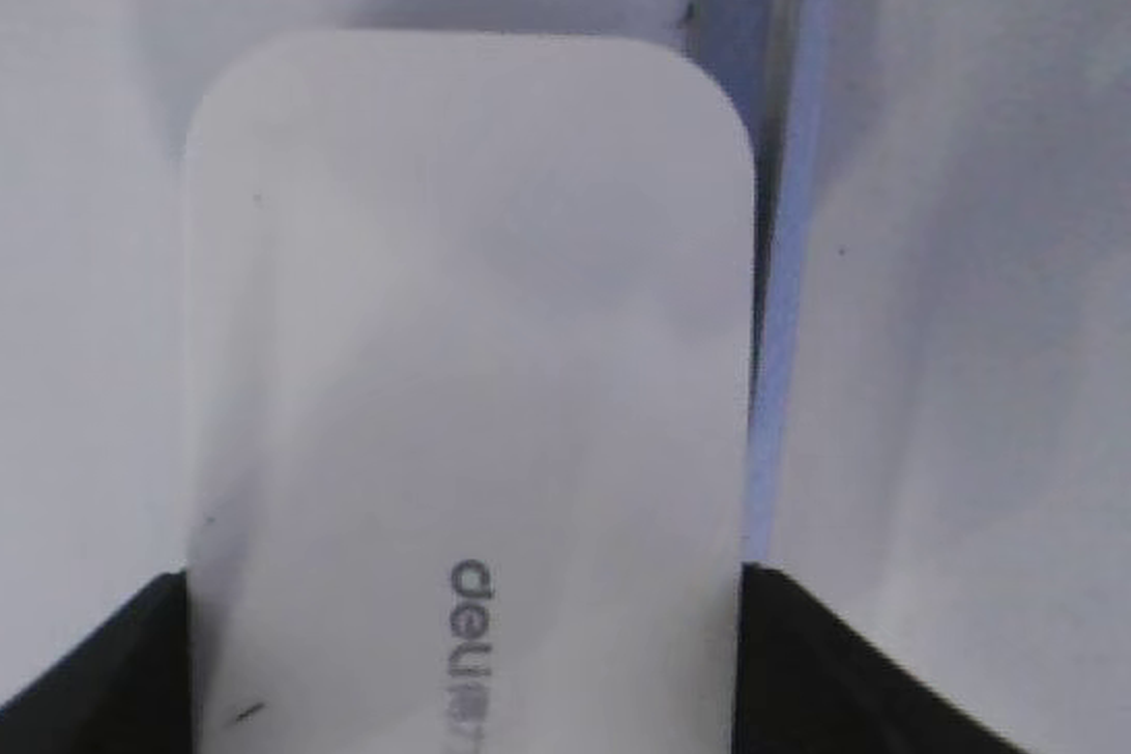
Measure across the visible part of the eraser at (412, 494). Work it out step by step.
True span: about 5.8 cm
Edges: (195, 494), (742, 494)
Apparent span = 742 - 195 = 547 px
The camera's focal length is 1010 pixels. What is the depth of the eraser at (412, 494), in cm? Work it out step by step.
Depth = focal length * true span / apparent span = 1010 * 5.8 / 547 = 10.7 cm
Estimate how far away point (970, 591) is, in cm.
17.8
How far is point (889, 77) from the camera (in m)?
0.145
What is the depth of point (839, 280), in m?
0.156
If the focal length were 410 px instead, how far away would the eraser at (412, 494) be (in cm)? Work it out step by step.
Depth = focal length * true span / apparent span = 410 * 5.8 / 547 = 4.3 cm
